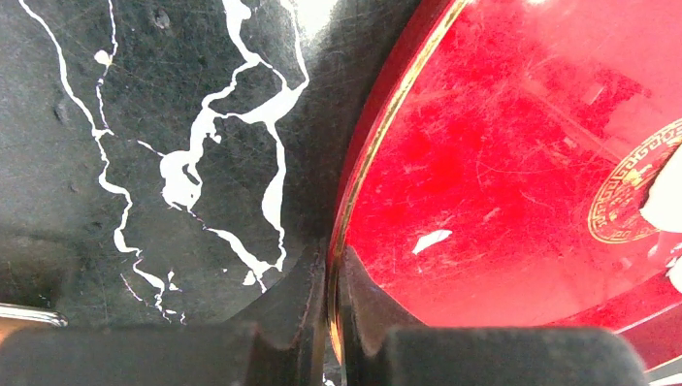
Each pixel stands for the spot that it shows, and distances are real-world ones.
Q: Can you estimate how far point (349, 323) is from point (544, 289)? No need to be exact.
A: 161 mm
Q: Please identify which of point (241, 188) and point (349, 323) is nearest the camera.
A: point (349, 323)
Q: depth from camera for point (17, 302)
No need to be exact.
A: 132 mm
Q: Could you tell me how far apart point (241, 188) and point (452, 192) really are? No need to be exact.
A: 70 mm
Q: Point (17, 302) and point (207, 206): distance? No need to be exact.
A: 71 mm
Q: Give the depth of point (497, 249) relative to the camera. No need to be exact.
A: 172 mm
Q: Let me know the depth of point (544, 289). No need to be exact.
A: 205 mm
